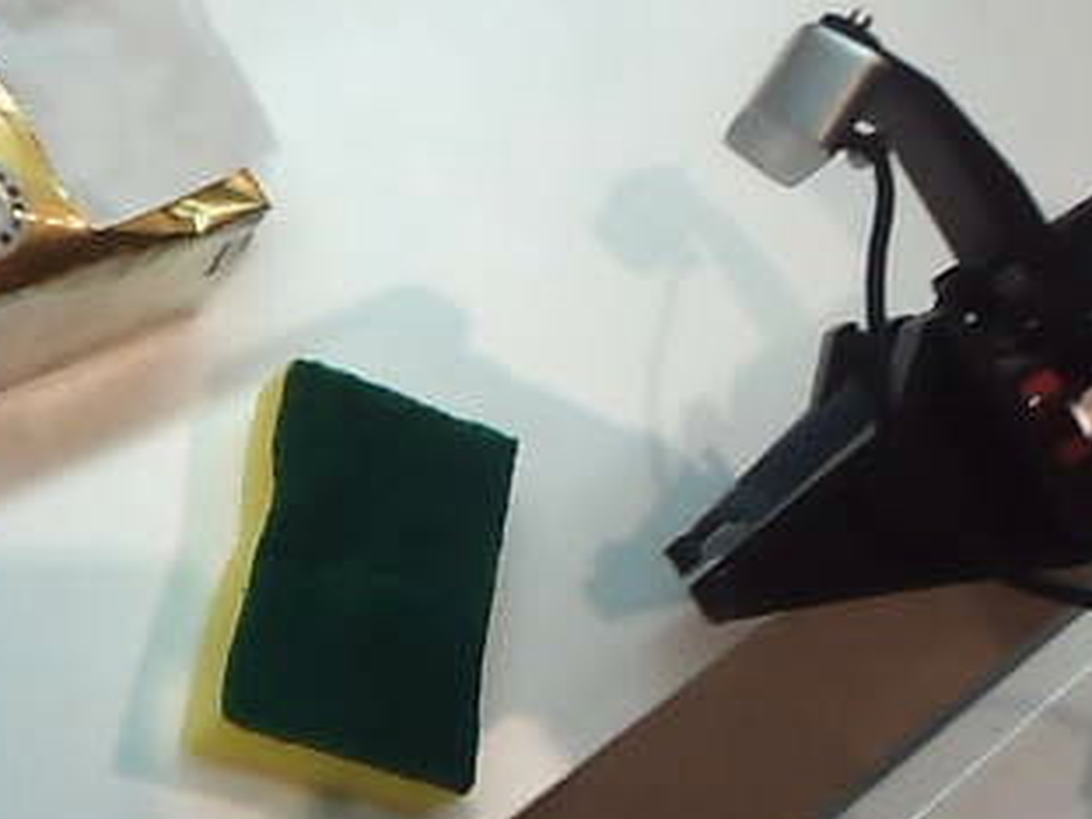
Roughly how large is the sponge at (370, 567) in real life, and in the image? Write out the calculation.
Physical size ≈ 10.6 cm
Opposite edges: (320, 786), (409, 401)
Size in the image = √((409 - 320)² + (786 - 401)²) = 395 px
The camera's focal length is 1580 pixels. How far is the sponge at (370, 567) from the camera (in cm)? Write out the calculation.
Depth = focal length × physical size / size in the image = 1580 × 10.6 / 395 = 42.4 cm
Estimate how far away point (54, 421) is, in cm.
40.9
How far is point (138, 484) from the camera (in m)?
0.41
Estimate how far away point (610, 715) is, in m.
0.46
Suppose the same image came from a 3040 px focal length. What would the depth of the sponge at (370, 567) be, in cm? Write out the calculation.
Depth = focal length × physical size / size in the image = 3040 × 10.6 / 395 = 81.6 cm
